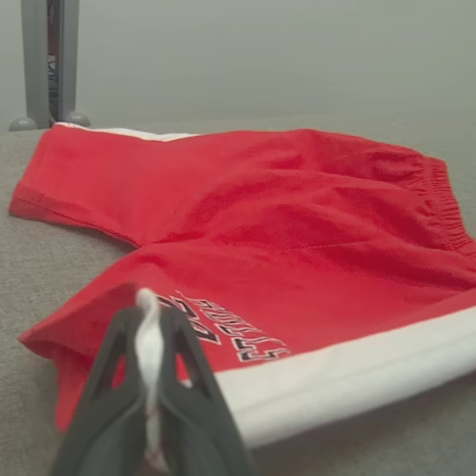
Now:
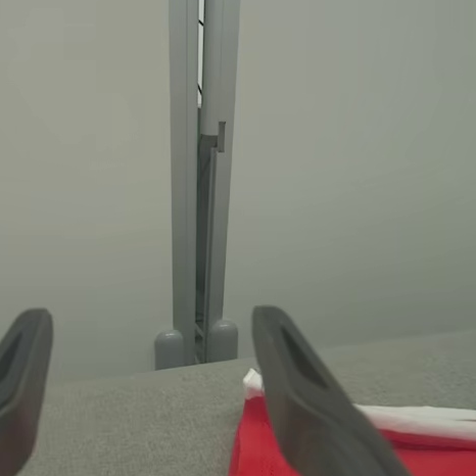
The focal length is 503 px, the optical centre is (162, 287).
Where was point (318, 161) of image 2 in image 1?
out of view
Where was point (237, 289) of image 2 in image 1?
[90, 83]
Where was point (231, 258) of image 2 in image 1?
[83, 50]
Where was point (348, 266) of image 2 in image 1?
[195, 68]
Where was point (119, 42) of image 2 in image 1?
out of view
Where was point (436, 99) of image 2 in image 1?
out of view
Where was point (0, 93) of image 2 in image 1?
out of view
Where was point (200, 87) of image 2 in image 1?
out of view
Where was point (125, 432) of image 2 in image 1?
out of view
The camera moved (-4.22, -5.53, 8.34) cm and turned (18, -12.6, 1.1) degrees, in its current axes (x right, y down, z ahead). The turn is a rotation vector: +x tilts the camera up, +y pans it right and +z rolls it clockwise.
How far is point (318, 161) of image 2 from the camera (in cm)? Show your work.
Same point in image 1: out of view, so can't triangulate
Estimated depth ≈ 60.3 cm
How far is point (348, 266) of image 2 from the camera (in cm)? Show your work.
Same point in image 1: (195, 68)
Lens distortion: small
With the camera's turn undone = (195, 68) rotated by (-18, 12.6, -1.1) degrees = (300, 233)
Shift in x = 300 - 348 = -48 px
Pixels from centre = 300 - 162 = 138 px
Depth = (focal length · move right - pixels from centre · move ahead) / shift = (503 · (-4.22) - 138 · 8.34) / (-48) = (-2122.66 - 1150.92) / (-48) = -3273.58 / (-48) = 68.2 cm
